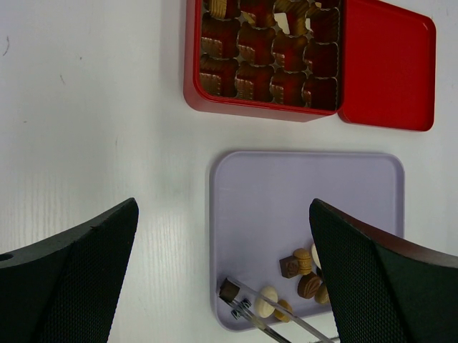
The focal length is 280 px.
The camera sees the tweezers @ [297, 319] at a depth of 36.6cm.
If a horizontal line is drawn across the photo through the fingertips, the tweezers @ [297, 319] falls below it.
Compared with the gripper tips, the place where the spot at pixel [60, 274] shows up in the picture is lower.
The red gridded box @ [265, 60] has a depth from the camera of 34.1cm.
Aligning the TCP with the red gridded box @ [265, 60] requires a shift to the right.
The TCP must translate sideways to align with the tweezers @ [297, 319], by 9.2cm right.
